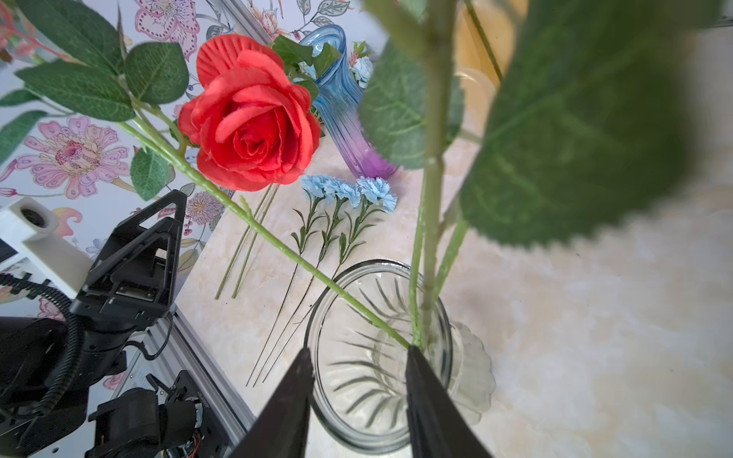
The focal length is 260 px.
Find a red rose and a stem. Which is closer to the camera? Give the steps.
Red rose: at (250, 123), depth ≈ 14.5 cm
Stem: at (487, 48), depth ≈ 22.7 cm
Compare the depths: 14.5 < 22.7
Closer: red rose
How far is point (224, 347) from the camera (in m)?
0.521
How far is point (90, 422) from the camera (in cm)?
37.1
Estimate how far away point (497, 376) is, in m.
0.290
